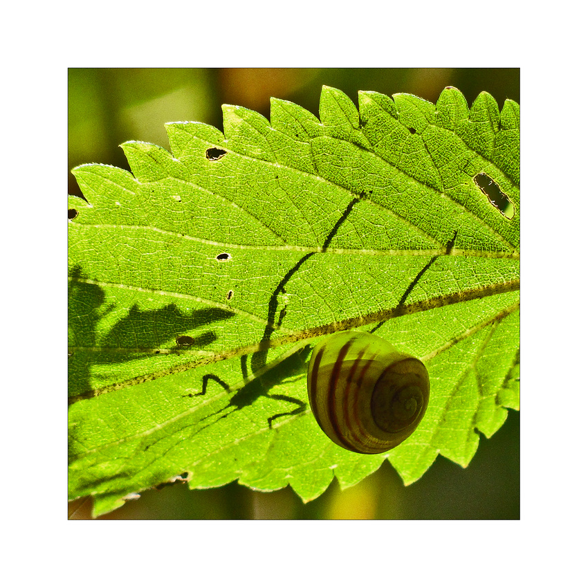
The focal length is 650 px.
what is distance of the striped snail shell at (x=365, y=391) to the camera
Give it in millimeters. 93 mm
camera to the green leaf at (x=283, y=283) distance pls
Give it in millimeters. 97 mm
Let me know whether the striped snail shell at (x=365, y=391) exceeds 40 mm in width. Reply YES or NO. NO
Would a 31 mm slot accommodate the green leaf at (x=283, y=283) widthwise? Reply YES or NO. NO
